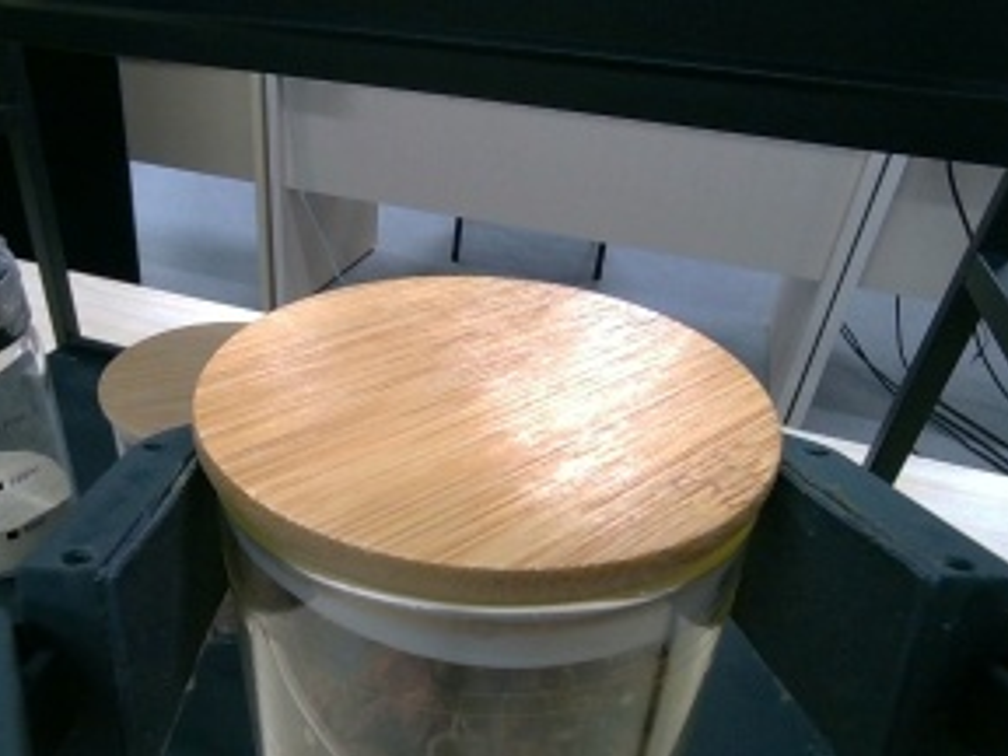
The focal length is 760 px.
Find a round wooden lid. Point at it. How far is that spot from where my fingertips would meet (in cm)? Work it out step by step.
Where the fingertips would meet: at (461, 465), depth: about 11.2 cm
Round wooden lid: at (488, 442), depth: about 6.8 cm
Ahead = object depth - fingertip depth = 6.8 - 11.2 = -4.4 cm
Right of the fingertips: about -0.1 cm
Down from the fingertips: about -0.5 cm
Total distance = sqrt(ahead^2 + right^2 + down^2) = sqrt((-4.4)^2 + (-0.1)^2 + (-0.5)^2) = 4.4 cm
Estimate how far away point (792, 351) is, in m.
1.548
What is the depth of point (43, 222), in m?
0.375
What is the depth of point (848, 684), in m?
0.071
